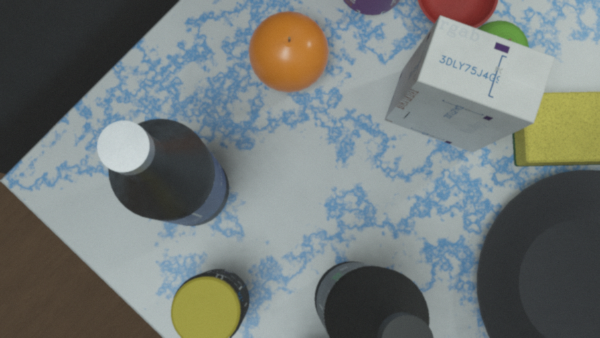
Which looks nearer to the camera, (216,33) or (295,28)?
(295,28)

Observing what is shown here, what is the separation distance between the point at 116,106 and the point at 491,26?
0.390 metres

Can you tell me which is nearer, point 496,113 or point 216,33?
point 496,113

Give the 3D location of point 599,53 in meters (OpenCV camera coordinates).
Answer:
(0.320, -0.123, 0.713)

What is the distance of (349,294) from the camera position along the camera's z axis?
477mm

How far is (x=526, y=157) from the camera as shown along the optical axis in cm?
66.1

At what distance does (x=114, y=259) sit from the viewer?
2.214 ft

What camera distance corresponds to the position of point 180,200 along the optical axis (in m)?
0.482

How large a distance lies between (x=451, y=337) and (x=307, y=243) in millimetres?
173

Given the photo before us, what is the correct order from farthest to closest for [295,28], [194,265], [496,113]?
[194,265] → [295,28] → [496,113]

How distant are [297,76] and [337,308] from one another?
0.248 meters

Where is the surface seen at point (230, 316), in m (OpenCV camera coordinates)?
(-0.058, 0.122, 0.551)

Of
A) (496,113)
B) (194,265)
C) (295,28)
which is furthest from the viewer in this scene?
(194,265)

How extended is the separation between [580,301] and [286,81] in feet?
1.220

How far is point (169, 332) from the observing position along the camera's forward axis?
2.193 ft

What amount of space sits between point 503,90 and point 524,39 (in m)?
0.159

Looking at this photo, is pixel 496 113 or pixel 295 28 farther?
pixel 295 28

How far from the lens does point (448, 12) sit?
709mm

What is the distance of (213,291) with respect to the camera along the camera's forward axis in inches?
21.75

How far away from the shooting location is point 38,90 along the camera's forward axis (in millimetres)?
684

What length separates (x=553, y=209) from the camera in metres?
0.684

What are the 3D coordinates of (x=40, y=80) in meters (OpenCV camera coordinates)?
(-0.261, -0.089, 0.672)

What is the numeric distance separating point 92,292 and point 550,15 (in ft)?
3.420
